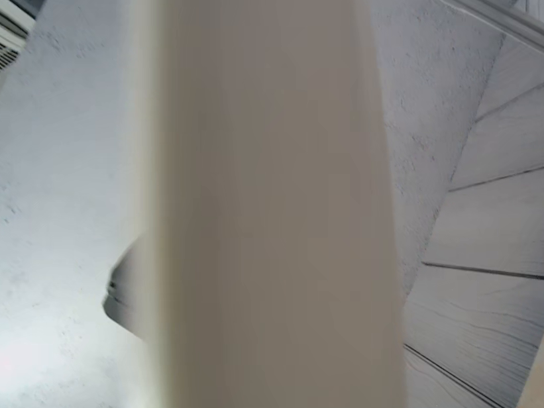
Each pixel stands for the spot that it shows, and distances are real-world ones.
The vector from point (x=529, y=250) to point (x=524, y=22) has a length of 35.9 centimeters.
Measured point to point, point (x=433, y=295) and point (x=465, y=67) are 35.9 centimeters apart.
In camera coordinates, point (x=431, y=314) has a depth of 69.3 centimeters.
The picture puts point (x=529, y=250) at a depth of 68.0 centimeters.
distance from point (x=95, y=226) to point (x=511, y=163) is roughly 66.0 centimeters
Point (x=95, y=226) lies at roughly 72.1 centimeters from the camera.
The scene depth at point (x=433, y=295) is 69.3 centimeters.
